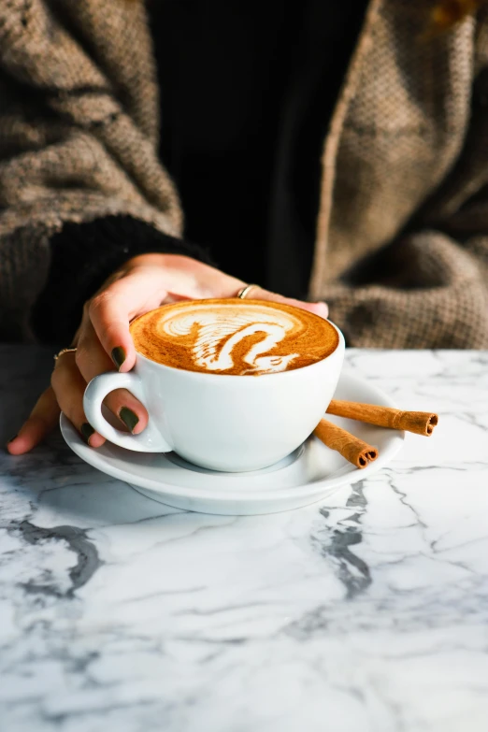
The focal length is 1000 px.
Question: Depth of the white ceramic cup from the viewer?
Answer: I'd say 0.433 m.

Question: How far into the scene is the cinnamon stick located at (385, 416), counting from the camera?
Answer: Roughly 0.485 m from the viewpoint.

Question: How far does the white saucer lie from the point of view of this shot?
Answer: Depth: 0.449 m.

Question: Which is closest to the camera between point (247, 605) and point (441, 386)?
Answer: I'd say point (247, 605).

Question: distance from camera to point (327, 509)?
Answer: About 0.458 m.

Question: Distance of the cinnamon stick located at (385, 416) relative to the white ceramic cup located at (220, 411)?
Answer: About 0.094 m, straight-line.

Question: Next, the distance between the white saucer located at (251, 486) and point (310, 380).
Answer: Straight line: 0.055 m.

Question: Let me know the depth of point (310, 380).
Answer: The depth is 0.441 m.

